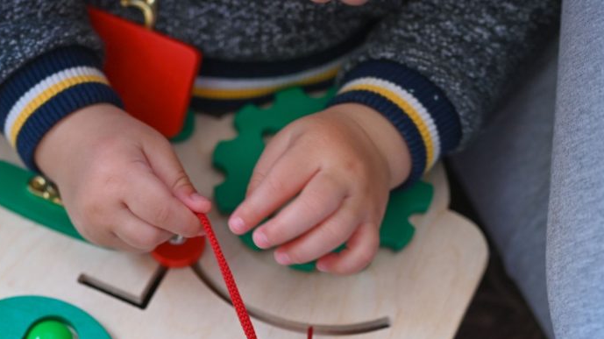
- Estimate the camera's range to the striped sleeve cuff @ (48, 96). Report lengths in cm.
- 75.1 cm
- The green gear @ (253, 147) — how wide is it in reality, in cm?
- 12.3 cm
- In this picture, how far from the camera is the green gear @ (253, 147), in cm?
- 79.8 cm
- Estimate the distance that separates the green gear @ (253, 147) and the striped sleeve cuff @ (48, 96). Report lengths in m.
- 0.126 m
